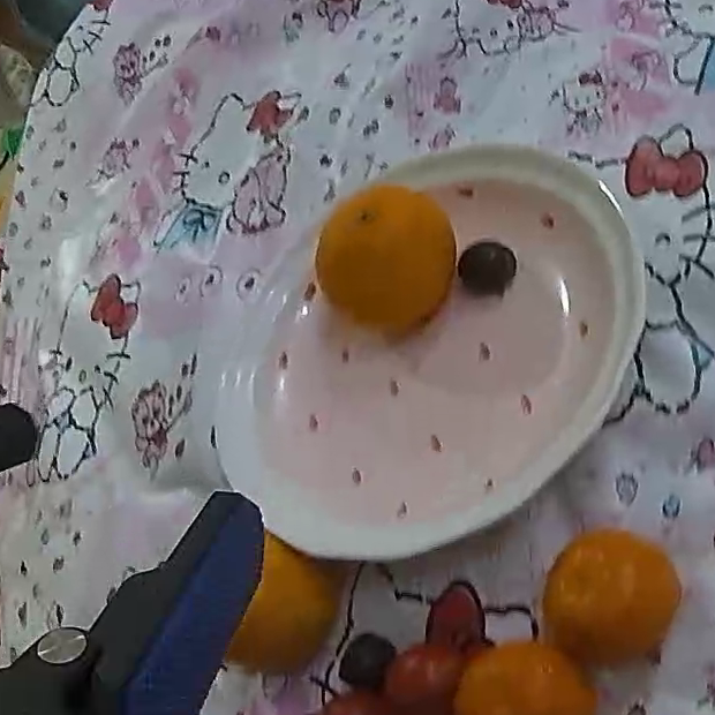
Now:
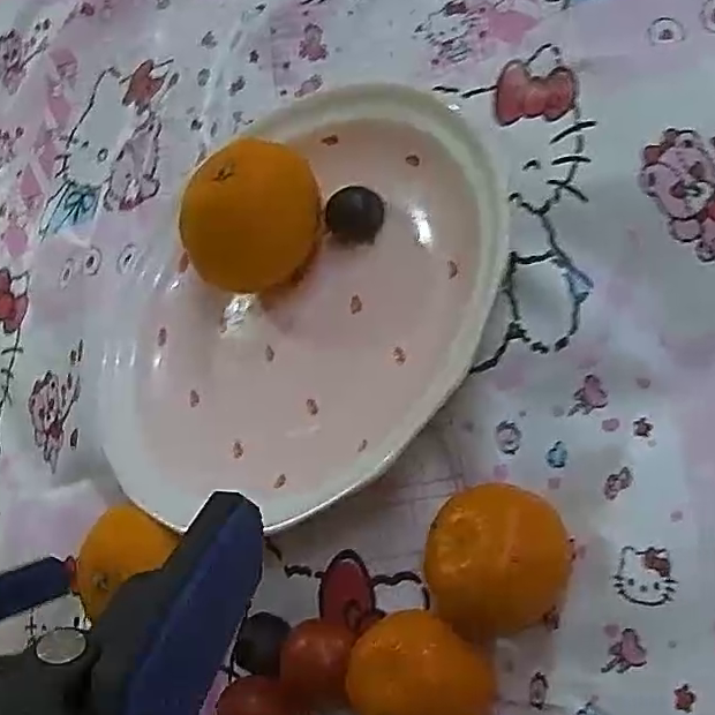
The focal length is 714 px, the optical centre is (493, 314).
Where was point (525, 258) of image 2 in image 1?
[653, 325]
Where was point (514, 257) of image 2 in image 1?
[645, 324]
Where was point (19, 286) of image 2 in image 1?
[128, 294]
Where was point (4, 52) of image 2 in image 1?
[122, 62]
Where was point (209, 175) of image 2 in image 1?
[349, 216]
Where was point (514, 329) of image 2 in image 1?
[640, 389]
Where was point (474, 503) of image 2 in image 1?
[595, 546]
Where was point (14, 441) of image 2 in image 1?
[112, 443]
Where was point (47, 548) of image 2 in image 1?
[141, 550]
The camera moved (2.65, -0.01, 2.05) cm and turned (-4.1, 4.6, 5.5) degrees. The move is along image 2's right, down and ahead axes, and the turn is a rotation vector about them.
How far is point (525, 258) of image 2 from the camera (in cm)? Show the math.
Same point in image 1: (653, 325)
Lens distortion: small
With the camera's turn undone = (653, 325) rotated by (4.1, -4.6, -5.5) degrees = (592, 262)
Disparity in x = 592 − 525 = 67 px
Pixels from centre = 592 − 493 = 99 px
Depth = (focal length × move right − pixels from centre × move ahead) ÷ disparity = (714 × 2.65 − 99 × 2.05) ÷ 67 = (1892.1 − 202.95) ÷ 67 = 1689.15 ÷ 67 = 25.2 cm
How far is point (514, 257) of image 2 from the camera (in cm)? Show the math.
Same point in image 1: (645, 324)
Lens distortion: small
With the camera's turn undone = (645, 324) rotated by (4.1, -4.6, -5.5) degrees = (584, 261)
Disparity in x = 584 − 514 = 70 px
Pixels from centre = 584 − 493 = 91 px
Depth = (focal length × move right − pixels from centre × move ahead) ÷ disparity = (714 × 2.65 − 91 × 2.05) ÷ 70 = (1892.1 − 186.55) ÷ 70 = 1705.55 ÷ 70 = 24.4 cm
